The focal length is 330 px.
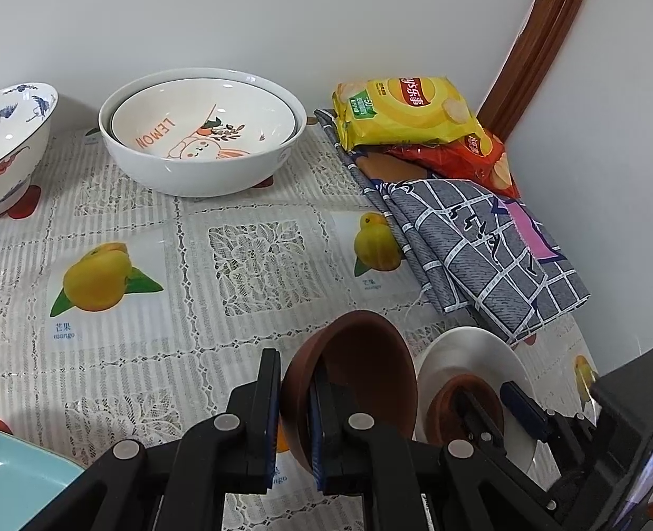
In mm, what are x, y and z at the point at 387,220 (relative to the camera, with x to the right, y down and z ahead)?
(62, -45, 318)

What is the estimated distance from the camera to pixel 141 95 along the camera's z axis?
262 millimetres

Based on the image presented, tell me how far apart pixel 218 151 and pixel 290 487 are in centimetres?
30.6

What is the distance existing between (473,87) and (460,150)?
8.86 inches

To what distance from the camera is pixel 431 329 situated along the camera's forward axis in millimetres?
270

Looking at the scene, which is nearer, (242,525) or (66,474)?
(66,474)

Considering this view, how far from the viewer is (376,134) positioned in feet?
1.149

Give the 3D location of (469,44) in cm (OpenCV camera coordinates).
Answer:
(24.7, -36.3, 40.8)

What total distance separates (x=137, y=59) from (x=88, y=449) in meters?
0.377

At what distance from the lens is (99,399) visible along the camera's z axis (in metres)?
0.154

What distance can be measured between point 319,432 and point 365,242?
23.9 cm

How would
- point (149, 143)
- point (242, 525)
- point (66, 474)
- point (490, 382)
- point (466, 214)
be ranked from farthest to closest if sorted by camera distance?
point (466, 214)
point (149, 143)
point (490, 382)
point (242, 525)
point (66, 474)

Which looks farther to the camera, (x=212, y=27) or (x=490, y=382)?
(x=212, y=27)

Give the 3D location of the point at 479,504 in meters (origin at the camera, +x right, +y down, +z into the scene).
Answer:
(0.033, 0.047, 0.047)

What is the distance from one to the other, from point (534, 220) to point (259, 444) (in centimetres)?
45.4

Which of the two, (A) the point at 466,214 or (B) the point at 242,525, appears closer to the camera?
(B) the point at 242,525

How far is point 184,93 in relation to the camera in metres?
0.300

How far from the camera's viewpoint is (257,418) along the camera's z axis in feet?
0.249

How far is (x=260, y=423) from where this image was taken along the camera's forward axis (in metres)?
0.074

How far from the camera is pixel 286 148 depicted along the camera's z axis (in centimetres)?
24.7

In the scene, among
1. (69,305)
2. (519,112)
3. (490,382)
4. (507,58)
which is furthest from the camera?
(519,112)

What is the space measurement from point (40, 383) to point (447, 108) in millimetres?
472

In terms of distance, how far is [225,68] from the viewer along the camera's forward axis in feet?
1.070
